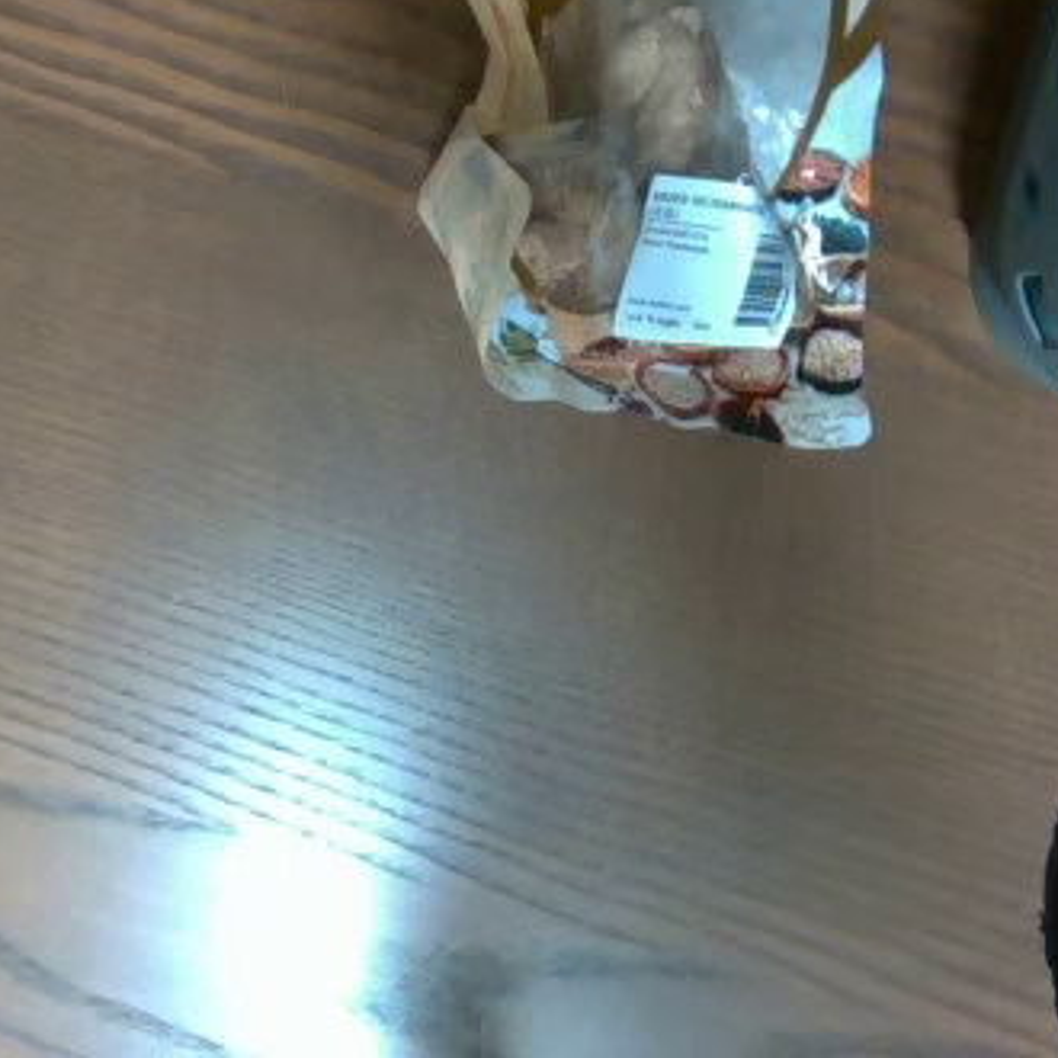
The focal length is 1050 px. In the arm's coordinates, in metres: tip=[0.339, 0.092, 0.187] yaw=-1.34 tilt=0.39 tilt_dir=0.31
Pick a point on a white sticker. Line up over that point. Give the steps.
White sticker: at (710, 270)
Going straight down, the gripper lands at: (407, 553)
Offset right in the picture ~ 0.075 m
Offset up in the picture ~ 0.075 m
Picture right, in the arm's axes = (cos(yaw), sin(yaw)) = (cos(-1.34), sin(-1.34)) = (0.229, -0.973)
Picture up, in the arm's axes = (-sin(yaw), cos(yaw)) = (0.973, 0.229)
Move = offset right * picture right + offset up * picture up = 0.075 * (0.229, -0.973) + 0.075 * (0.973, 0.229) = (0.090, -0.056) m
Target = tip + move = (0.339, 0.092) + (0.090, -0.056) = (0.429, 0.036) m
Length of the move = sqrt(0.090**2 + (-0.056)**2) = 0.106 m
Lined up to begin with (within 0.02 m)? 0.106 >= 0.02, so no
